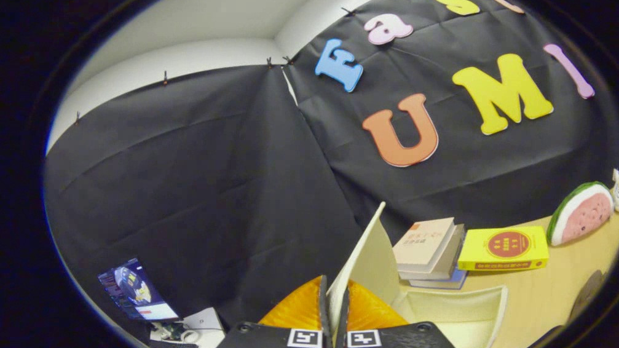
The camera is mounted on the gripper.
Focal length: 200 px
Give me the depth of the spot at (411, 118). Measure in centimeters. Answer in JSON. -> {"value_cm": 73}
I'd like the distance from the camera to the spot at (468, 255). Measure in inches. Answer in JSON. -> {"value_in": 14}
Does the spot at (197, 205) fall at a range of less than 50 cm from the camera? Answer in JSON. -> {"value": false}
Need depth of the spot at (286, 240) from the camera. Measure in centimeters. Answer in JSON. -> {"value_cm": 89}
